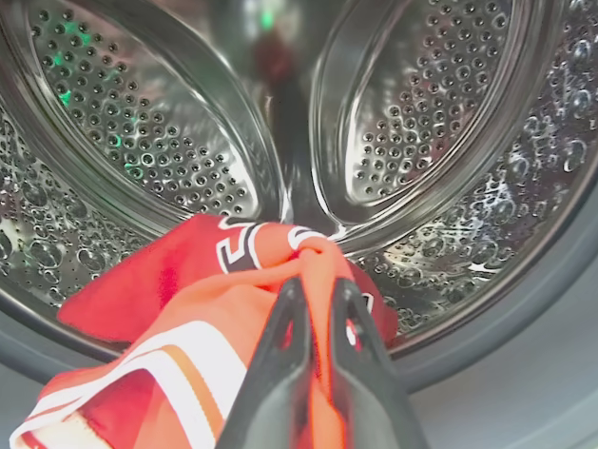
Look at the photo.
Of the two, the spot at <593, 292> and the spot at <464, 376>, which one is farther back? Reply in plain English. It's the spot at <464, 376>.
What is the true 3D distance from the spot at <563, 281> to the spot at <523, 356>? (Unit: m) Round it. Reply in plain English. I'd say 0.03 metres.
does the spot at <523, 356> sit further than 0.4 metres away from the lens No.
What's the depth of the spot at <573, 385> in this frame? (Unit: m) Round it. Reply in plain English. Its depth is about 0.16 metres.
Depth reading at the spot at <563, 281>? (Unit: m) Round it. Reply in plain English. I'd estimate 0.17 metres.
